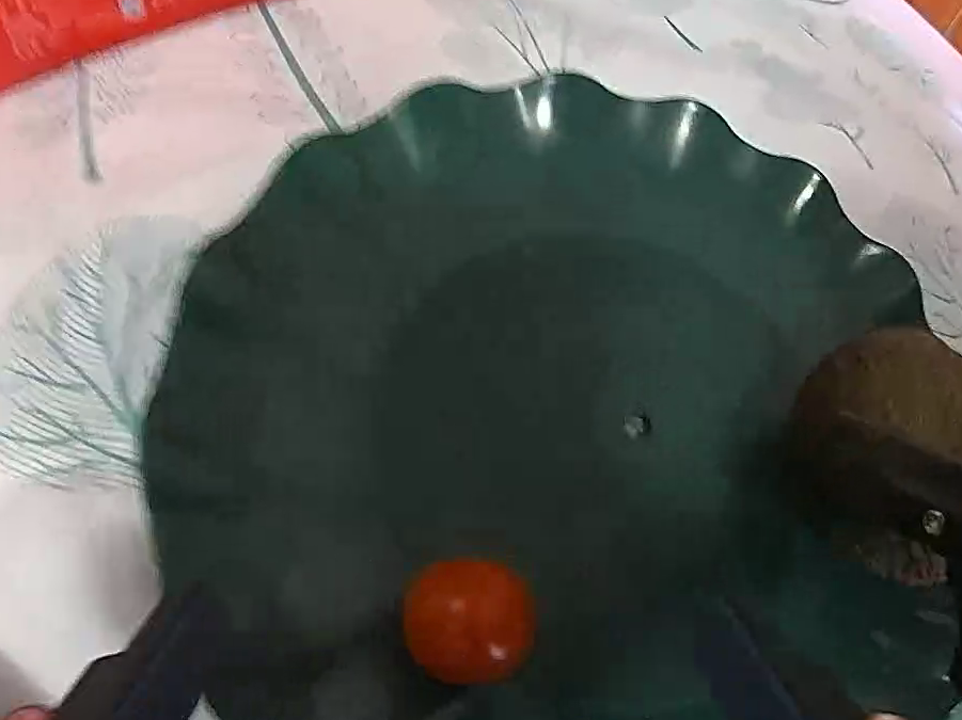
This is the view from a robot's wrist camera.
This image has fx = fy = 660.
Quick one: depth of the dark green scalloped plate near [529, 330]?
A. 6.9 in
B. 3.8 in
A
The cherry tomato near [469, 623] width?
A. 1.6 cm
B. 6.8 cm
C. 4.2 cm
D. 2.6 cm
D
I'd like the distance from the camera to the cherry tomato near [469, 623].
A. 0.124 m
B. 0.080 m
A
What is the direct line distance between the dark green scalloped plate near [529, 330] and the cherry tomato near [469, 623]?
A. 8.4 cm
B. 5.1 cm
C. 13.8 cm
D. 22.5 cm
A
